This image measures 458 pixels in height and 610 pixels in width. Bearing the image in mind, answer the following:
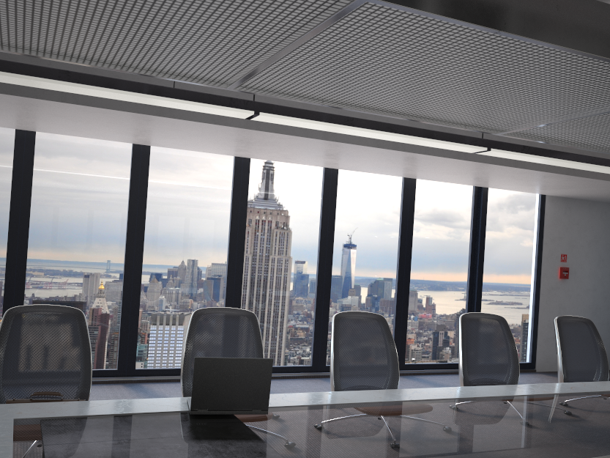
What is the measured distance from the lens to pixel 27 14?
2.32 m

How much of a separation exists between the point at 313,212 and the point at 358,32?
225 inches

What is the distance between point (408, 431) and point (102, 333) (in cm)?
480

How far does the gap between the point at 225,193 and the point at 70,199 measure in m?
1.68

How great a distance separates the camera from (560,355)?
478cm

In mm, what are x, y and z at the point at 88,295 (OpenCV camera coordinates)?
(-2281, 705, 6908)

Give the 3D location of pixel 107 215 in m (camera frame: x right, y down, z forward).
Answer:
(-2.11, -0.14, 6.98)

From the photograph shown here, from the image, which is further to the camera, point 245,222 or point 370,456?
point 245,222

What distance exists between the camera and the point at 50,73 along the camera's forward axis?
395 centimetres

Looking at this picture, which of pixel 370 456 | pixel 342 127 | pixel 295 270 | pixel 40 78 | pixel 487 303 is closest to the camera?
pixel 370 456

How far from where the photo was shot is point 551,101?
3.01 meters

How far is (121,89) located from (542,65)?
2.64m

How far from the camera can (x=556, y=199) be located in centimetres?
941

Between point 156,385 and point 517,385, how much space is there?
4.08 m

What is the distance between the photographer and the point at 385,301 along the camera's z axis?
8360 mm

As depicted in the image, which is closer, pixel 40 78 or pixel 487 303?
pixel 40 78

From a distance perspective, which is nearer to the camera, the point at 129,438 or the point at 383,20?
the point at 383,20

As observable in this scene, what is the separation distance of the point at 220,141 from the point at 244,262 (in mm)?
1798

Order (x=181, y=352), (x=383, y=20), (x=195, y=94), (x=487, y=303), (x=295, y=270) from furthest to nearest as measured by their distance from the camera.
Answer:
(x=487, y=303) > (x=295, y=270) > (x=181, y=352) > (x=195, y=94) > (x=383, y=20)

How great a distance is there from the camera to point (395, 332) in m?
8.40

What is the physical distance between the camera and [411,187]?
8.50 m

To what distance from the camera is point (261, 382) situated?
3054mm

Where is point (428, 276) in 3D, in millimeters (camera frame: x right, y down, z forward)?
(1653, 636, 8625)
